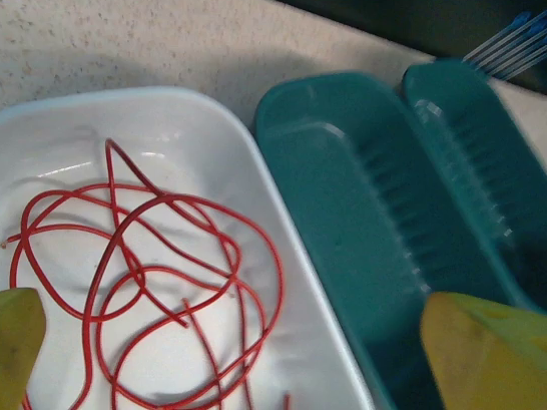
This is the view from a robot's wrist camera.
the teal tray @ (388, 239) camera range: 34.6 centimetres.
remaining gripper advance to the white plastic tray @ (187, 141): 17.3 centimetres.
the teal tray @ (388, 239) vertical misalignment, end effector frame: Down 14.0 centimetres.
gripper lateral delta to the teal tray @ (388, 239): Right 13.9 centimetres.
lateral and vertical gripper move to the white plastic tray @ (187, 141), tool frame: Left 3.0 centimetres; down 3.0 centimetres.
